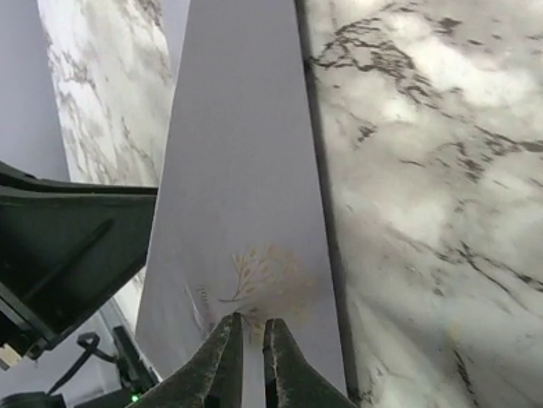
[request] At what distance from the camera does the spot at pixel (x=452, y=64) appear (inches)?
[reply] 4.5 inches
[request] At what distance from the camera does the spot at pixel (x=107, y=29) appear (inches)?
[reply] 13.1 inches
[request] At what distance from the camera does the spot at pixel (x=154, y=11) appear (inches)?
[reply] 10.1 inches
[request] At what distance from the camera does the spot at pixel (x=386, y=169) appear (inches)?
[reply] 5.4 inches
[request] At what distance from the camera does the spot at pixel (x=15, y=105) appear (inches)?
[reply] 23.3 inches
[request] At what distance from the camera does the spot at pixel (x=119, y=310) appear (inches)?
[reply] 21.1 inches
